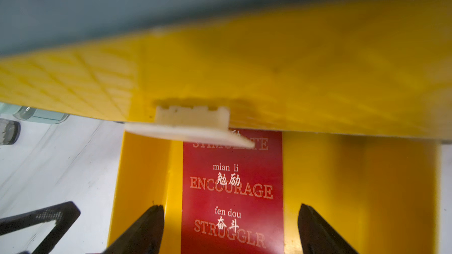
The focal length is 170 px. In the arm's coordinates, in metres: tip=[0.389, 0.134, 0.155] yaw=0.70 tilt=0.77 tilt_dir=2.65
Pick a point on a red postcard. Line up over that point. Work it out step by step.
Red postcard: pixel (231, 191)
Spot straight below the gripper: (254, 196)
Offset right in the image ≈ -0.022 m
Offset up in the image ≈ 0.002 m
Image right, in the arm's axes = (cos(yaw), sin(yaw)) = (cos(0.70), sin(0.70)) = (0.765, 0.644)
Image up, in the arm's axes = (-sin(yaw), cos(yaw)) = (-0.644, 0.765)
Move = offset right × image right + offset up × image up = -0.022 × (0.765, 0.644) + 0.002 × (-0.644, 0.765) = (-0.018, -0.013) m
Goal = tip + move = (0.389, 0.134) + (-0.018, -0.013) = (0.371, 0.121) m
Distance to move = √((-0.018)² + (-0.013)²) = 0.022 m
Lined up already (within 0.02 m)? 0.022 ≥ 0.02, so no
